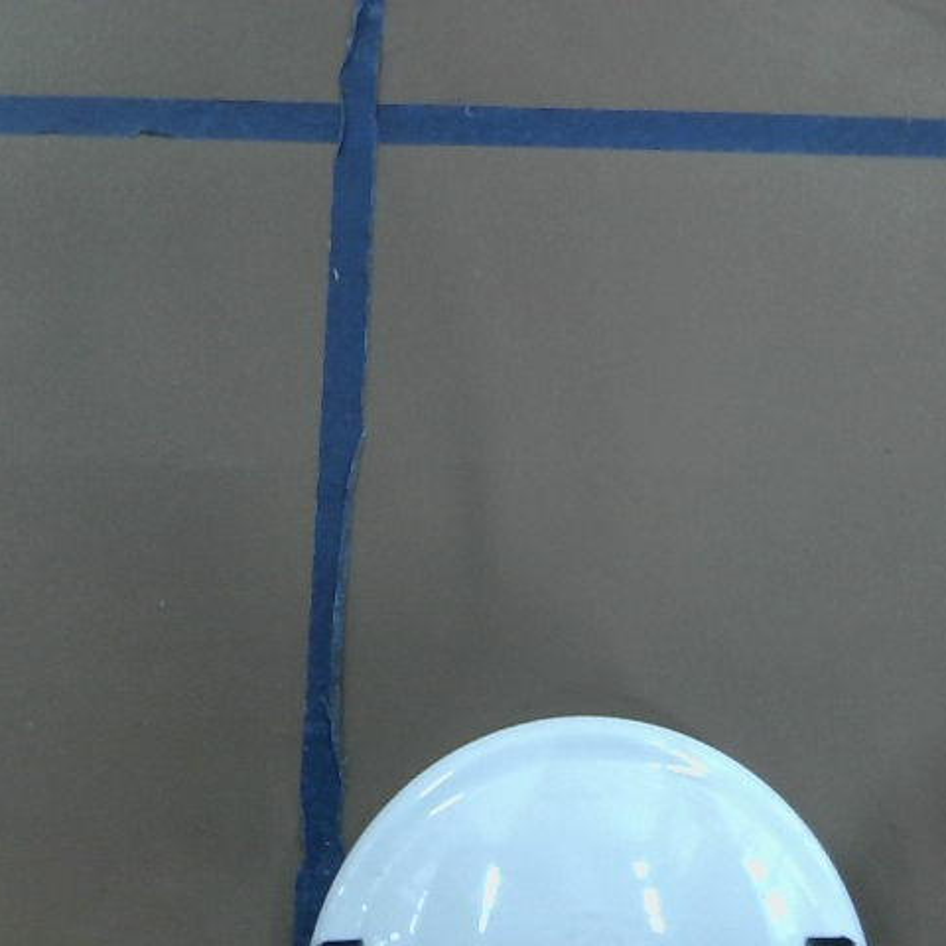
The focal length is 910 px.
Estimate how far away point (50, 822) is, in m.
0.196
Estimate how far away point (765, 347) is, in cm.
20.9
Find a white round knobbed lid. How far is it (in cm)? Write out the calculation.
Location: (578, 828)
Opposite edges: (365, 831), (810, 831)
Span in the image = 810 - 365 = 445 px
Physical span: about 9.2 cm
Depth = focal length * physical span / span in the image = 910 * 9.2 / 445 = 18.8 cm
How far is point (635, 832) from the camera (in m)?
0.190
